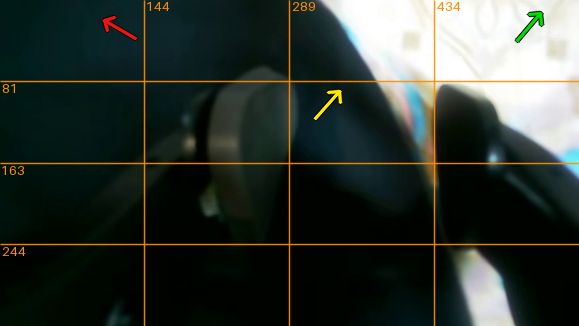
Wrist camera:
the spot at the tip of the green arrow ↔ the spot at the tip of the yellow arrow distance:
8.0 cm.
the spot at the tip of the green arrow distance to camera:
12.4 cm.
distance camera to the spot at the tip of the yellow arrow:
12.2 cm.
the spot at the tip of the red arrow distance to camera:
13.6 cm.
